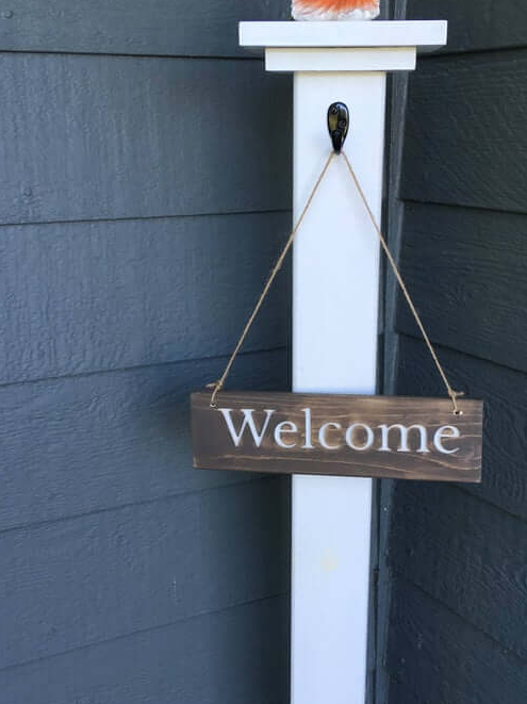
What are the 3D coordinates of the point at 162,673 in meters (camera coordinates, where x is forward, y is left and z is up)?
(1.66, 0.18, -0.57)

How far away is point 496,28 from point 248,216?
0.46 meters

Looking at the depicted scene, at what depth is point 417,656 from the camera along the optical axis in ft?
5.71

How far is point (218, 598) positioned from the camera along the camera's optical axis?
168 cm

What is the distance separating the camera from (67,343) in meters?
1.46

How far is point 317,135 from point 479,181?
0.33 metres

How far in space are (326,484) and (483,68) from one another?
65cm

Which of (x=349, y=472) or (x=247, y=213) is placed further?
(x=247, y=213)

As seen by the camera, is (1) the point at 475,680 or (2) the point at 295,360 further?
(1) the point at 475,680

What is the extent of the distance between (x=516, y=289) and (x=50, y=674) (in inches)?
38.3

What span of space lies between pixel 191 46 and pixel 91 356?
0.49m

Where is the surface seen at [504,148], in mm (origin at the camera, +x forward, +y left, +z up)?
(1392, -350, 295)

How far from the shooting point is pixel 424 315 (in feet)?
5.27

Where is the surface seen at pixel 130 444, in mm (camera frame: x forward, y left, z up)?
(1540, 215, -150)

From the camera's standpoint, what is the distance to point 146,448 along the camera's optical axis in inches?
61.2

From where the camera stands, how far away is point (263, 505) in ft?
5.50

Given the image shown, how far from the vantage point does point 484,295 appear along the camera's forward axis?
1465 millimetres

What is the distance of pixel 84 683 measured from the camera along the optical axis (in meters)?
1.59

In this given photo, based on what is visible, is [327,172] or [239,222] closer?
[327,172]

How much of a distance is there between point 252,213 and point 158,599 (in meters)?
0.67

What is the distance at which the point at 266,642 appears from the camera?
1738mm
